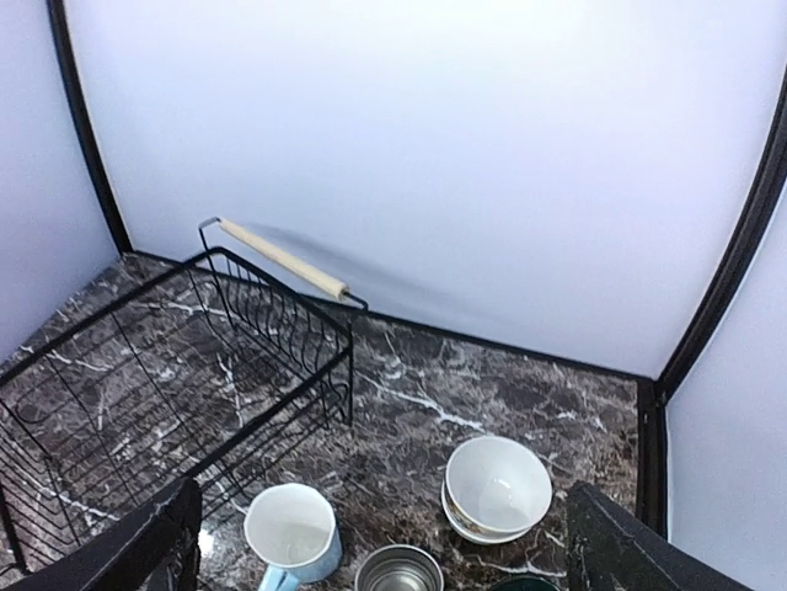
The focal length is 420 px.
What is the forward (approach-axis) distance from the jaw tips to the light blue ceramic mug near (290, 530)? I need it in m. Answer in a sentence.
Ignoring sideways offset, the light blue ceramic mug near (290, 530) is ahead of the fingertips along the gripper's axis by 0.145 metres.
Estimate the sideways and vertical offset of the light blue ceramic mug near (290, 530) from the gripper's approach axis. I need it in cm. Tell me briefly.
You'd move 8.2 centimetres to the left and 24.0 centimetres down.
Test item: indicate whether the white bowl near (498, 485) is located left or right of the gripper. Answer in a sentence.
The lateral correction needed for the white bowl near (498, 485) is to the right.
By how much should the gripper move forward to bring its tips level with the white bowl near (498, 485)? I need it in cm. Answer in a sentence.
The approach-axis offset between the TCP and the white bowl near (498, 485) is 23.4 centimetres.
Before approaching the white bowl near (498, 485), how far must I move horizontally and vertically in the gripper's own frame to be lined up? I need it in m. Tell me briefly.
Shift 0.129 metres to the right and 0.288 metres down.
